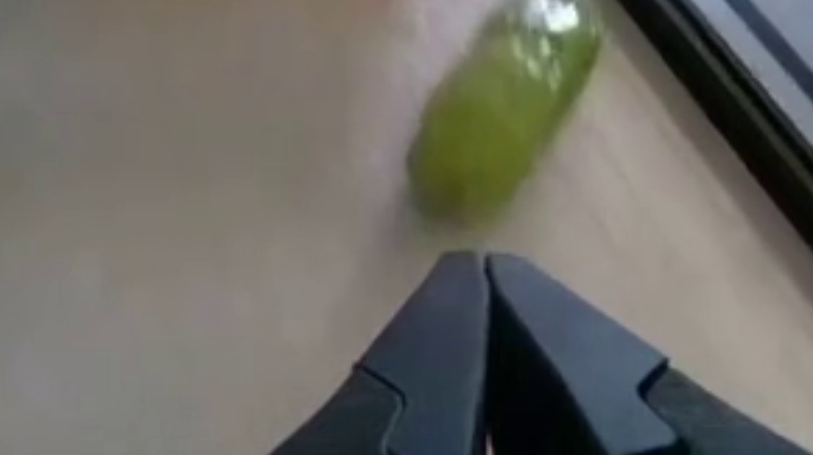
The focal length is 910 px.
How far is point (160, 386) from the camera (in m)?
0.248
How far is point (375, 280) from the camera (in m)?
0.289
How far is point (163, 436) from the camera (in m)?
0.240
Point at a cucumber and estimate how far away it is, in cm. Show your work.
Position in the image: (509, 90)
Endpoints: (453, 67), (555, 135)
Apparent size = √((555 - 453)² + (135 - 67)²) = 123 px
Actual size ≈ 4.1 cm
Distance = focal length × actual size / apparent size = 910 × 4.1 / 123 = 30.3 cm
